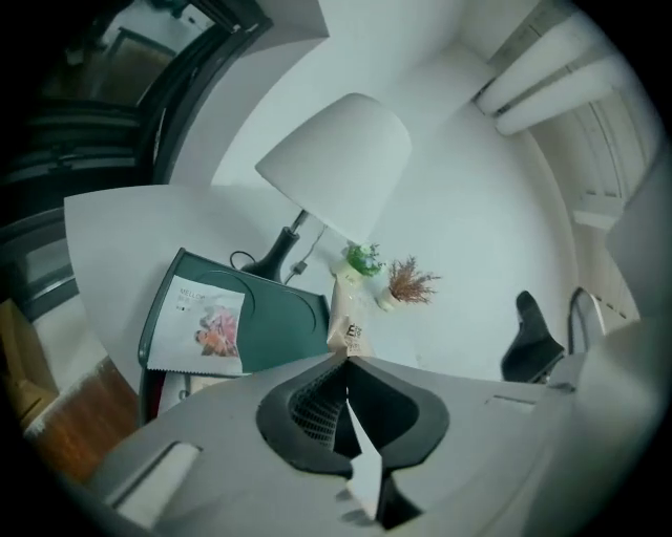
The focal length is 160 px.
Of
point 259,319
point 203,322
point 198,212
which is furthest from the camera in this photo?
point 198,212

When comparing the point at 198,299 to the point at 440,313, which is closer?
the point at 198,299

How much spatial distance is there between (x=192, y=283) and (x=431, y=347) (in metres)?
1.35

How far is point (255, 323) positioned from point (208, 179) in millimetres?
533

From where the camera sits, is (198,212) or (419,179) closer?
(198,212)

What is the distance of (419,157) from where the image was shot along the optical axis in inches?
34.59

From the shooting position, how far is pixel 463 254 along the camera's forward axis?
0.97 meters

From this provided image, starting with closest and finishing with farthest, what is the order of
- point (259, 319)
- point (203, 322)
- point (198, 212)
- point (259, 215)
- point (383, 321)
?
point (203, 322), point (259, 319), point (198, 212), point (259, 215), point (383, 321)

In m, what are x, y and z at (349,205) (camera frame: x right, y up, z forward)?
(0.012, 0.071, 0.168)

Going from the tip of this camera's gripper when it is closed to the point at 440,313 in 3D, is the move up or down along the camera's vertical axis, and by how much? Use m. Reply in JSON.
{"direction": "down", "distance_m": 0.274}

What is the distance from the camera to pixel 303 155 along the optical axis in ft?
0.48

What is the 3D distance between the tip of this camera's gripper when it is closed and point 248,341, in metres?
0.12

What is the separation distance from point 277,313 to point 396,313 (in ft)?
2.34

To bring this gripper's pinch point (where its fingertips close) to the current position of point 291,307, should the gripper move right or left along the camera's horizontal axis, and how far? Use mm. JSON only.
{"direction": "left", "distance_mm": 78}

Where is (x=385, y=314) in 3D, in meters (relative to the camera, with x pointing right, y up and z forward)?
(0.213, -0.204, 0.674)

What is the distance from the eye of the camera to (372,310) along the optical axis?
1.956ft

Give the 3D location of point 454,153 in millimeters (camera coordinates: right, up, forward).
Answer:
(814, 810, 814)

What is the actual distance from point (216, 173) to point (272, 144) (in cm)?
24.2

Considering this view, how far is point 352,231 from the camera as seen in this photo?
18.7cm

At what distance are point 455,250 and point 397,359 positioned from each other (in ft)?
3.10

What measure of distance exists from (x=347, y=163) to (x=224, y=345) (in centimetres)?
22.3

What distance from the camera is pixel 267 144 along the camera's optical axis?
1.535ft

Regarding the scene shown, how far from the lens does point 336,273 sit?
560 millimetres

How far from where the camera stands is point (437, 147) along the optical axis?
2.697 ft

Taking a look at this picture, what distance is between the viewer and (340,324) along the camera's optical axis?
114mm

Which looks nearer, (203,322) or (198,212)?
(203,322)

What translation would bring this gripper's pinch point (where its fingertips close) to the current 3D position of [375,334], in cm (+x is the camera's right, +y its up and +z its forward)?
(11.5, -16.2, 38.1)
